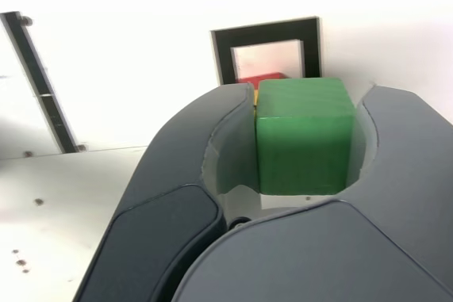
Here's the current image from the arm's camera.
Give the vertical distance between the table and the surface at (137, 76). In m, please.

About 0.000 m.

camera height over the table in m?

About 0.286 m.

